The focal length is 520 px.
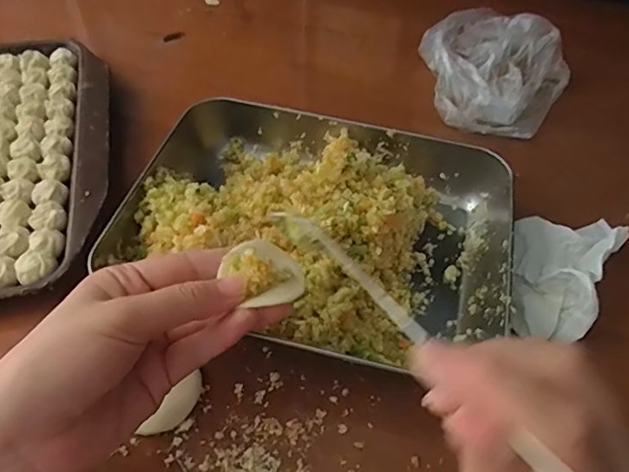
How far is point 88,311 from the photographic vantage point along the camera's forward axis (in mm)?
230

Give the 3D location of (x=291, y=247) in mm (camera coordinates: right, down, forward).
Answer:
(-15, 8, 339)

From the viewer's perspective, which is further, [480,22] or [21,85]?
[480,22]

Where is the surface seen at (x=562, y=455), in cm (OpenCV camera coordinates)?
(6.3, 5.6, 13.2)

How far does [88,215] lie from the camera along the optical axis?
0.363m

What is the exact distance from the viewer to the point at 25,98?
46.0cm

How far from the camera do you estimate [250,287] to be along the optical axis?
26.0 centimetres

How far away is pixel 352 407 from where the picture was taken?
311 mm

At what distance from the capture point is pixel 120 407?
0.245 metres

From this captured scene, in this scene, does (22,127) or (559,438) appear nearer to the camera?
(559,438)

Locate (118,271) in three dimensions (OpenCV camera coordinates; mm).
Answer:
(-102, 18, 269)

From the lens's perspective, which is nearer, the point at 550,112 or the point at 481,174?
the point at 481,174

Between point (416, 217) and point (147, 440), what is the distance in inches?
9.50

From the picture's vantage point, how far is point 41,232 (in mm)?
364

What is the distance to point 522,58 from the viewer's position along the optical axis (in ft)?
1.638

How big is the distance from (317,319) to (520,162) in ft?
0.822

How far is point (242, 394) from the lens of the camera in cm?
31.3

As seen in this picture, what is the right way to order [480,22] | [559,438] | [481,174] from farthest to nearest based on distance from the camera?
[480,22] > [481,174] > [559,438]

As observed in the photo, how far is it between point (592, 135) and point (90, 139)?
17.52 inches

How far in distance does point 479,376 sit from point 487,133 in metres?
0.372

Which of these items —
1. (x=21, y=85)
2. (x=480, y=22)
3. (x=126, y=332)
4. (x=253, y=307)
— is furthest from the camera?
(x=480, y=22)

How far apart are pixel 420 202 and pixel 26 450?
304 millimetres

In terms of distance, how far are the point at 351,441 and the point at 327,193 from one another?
161mm
